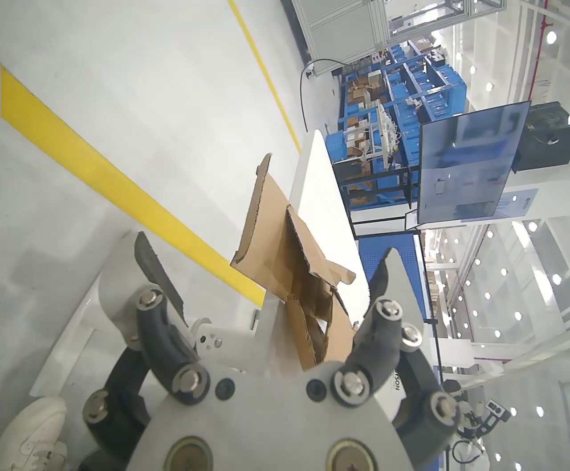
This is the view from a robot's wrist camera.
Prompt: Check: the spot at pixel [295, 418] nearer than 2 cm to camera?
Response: No

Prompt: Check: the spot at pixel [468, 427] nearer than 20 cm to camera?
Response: No

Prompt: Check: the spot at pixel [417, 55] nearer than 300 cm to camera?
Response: No

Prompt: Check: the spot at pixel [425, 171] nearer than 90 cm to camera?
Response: No

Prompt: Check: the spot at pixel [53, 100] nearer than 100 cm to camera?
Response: Yes

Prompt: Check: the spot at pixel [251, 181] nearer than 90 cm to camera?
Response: No

